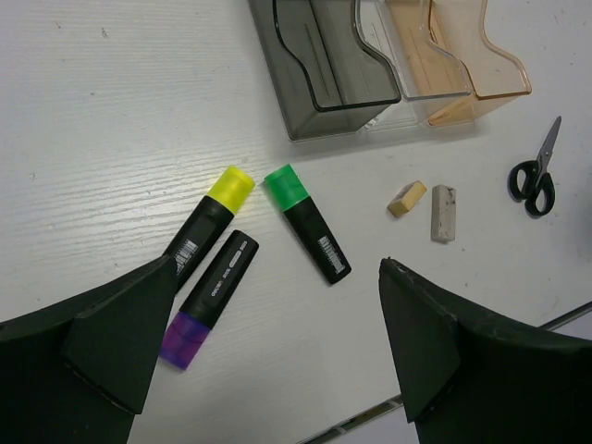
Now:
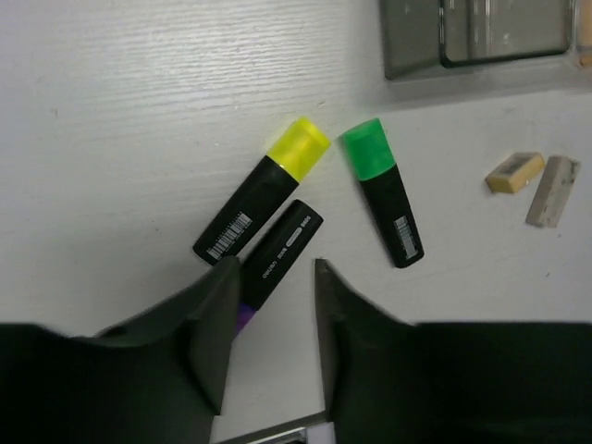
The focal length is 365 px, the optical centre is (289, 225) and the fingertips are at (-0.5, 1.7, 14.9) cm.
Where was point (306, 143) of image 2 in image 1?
[236, 184]
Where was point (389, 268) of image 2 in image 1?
[325, 287]
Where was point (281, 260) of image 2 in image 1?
[226, 279]
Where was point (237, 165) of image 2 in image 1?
[181, 209]
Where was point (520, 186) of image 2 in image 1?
[411, 205]
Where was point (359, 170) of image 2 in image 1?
[281, 203]
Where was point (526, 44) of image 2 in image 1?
[374, 98]
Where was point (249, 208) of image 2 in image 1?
[194, 237]
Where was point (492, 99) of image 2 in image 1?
[374, 150]
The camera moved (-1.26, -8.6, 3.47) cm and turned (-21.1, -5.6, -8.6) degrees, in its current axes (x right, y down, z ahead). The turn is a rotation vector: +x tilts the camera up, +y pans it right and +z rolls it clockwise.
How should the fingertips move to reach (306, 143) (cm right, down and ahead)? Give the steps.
Same point in image 1: (236, 184)
Lens distortion: small
With the camera's turn undone = (236, 184) rotated by (21.1, 5.6, 8.6) degrees = (286, 30)
Disparity in y = 30 - 143 = -113 px
Pixels from centre = 30 - 225 = -195 px
Depth = (focal length * move down - pixels from centre * move ahead) / disparity = (365 * (-8.6) - (-195) * 3.47) / (-113) = (-3139 - (-676.65)) / (-113) = -2462.35 / (-113) = 21.8 cm
Right of the camera = (x - centre x) * depth / focal length = (306 - 289) * 21.8 / 365 = 1.0 cm
Down from the camera = (y - centre y) * depth / focal length = (143 - 225) * 21.8 / 365 = -4.9 cm
Offset = (right, down, depth) - fingertips = (1.0, -4.9, 21.8) - (-0.5, 1.7, 14.9) = (1.5, -6.6, 6.9) cm
Would the fingertips close on that exact spot? no
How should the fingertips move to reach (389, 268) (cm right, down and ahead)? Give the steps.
Same point in image 1: (325, 287)
Lens distortion: small
With the camera's turn undone = (325, 287) rotated by (21.1, 5.6, 8.6) degrees = (362, 159)
Disparity in y = 159 - 268 = -109 px
Pixels from centre = 159 - 225 = -66 px
Depth = (focal length * move down - pixels from centre * move ahead) / disparity = (365 * (-8.6) - (-66) * 3.47) / (-109) = (-3139 - (-229.02)) / (-109) = -2909.98 / (-109) = 26.7 cm
Right of the camera = (x - centre x) * depth / focal length = (389 - 289) * 26.7 / 365 = 7.3 cm
Down from the camera = (y - centre y) * depth / focal length = (268 - 225) * 26.7 / 365 = 3.1 cm
Offset = (right, down, depth) - fingertips = (7.3, 3.1, 26.7) - (-0.5, 1.7, 14.9) = (7.8, 1.4, 11.8) cm
Would the fingertips close on that exact spot? no
